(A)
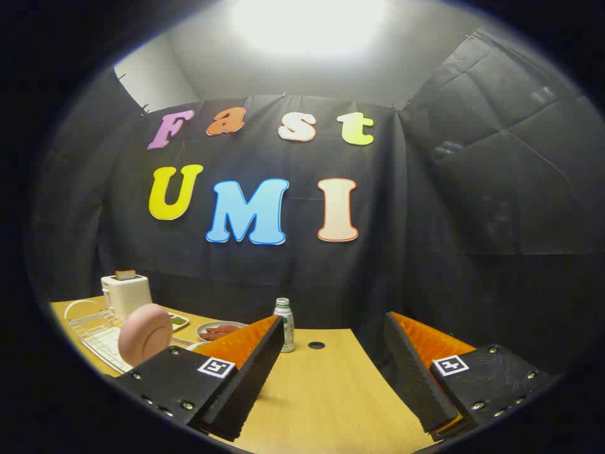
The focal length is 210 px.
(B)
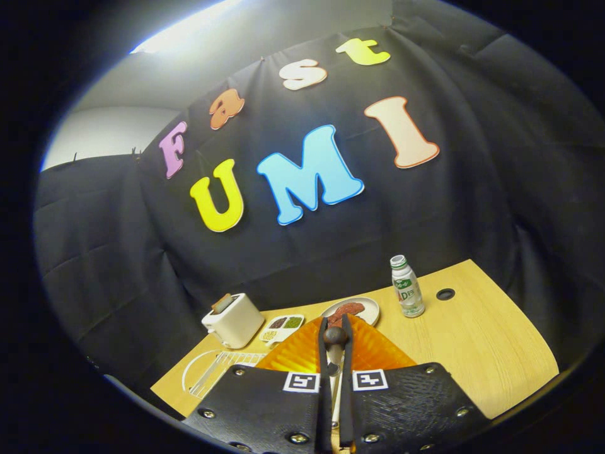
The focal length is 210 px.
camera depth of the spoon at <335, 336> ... 99 mm
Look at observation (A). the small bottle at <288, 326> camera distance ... 511 mm
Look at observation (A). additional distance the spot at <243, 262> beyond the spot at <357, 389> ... 512 mm
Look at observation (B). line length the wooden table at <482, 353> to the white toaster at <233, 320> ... 723 mm
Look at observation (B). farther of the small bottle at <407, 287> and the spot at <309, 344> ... the small bottle at <407, 287>
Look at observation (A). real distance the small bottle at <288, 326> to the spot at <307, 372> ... 164 mm
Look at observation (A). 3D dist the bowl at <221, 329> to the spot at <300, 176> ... 755 mm
